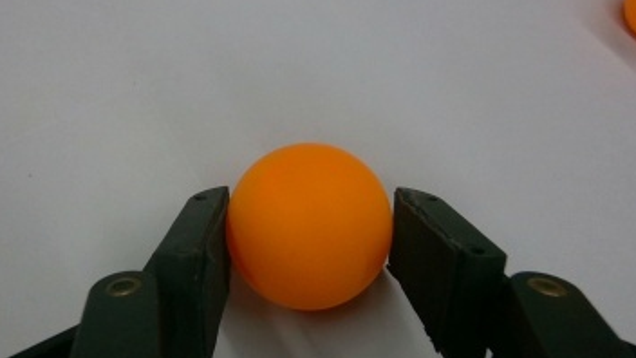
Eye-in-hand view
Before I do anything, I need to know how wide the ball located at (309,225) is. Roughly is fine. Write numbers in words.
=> Four centimetres
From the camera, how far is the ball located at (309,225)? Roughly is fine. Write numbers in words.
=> Eight centimetres
